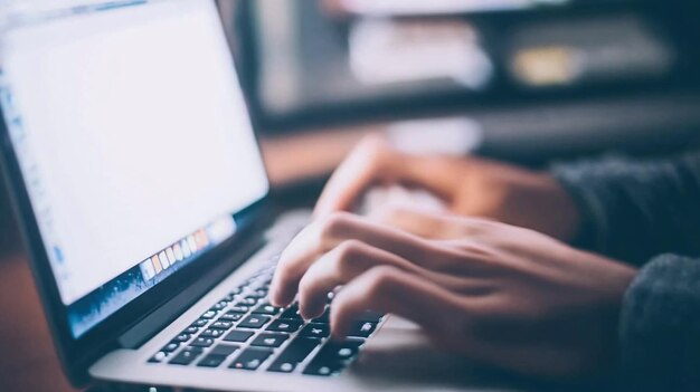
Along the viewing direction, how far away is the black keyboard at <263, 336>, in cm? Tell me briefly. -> From the lens, the black keyboard at <263, 336> is about 65.9 cm away.
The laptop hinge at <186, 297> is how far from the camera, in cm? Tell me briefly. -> The distance from the camera to the laptop hinge at <186, 297> is 72.9 cm.
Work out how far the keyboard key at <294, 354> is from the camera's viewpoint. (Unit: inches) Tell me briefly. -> The estimated depth of the keyboard key at <294, 354> from the camera is 24.8 in.
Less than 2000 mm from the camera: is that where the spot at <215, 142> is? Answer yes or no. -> yes
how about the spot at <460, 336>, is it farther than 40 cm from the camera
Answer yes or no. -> yes
